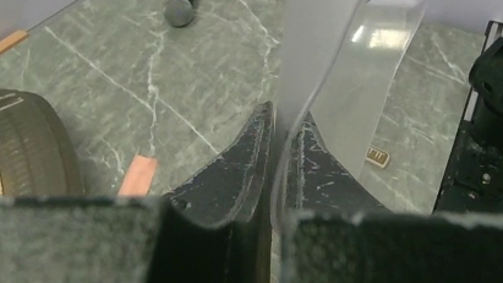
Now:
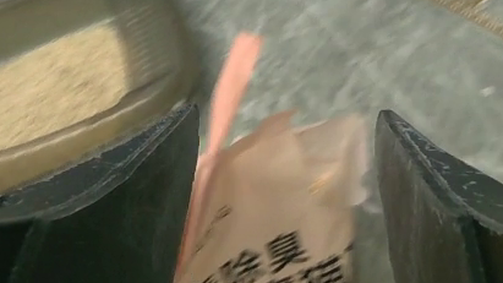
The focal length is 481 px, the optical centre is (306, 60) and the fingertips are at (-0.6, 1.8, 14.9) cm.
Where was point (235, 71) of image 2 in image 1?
[131, 191]
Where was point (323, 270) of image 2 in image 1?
out of view
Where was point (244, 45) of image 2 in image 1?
[143, 167]
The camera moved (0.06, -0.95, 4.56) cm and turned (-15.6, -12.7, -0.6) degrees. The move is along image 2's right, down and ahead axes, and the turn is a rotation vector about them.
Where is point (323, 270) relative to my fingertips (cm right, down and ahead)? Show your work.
In image 1: out of view, so can't triangulate
Depth ~ 28.6 cm
Right of the camera = (x - centre x) * depth / focal length = (323 - 306) * 28.6 / 481 = 1.0 cm
Down from the camera = (y - centre y) * depth / focal length = (270 - 60) * 28.6 / 481 = 12.5 cm
Offset = (right, down, depth) - fingertips = (1.0, 12.5, 28.6) - (-0.6, 1.8, 14.9) = (1.6, 10.7, 13.7) cm
If I closed now, would that point be between the fingertips? no
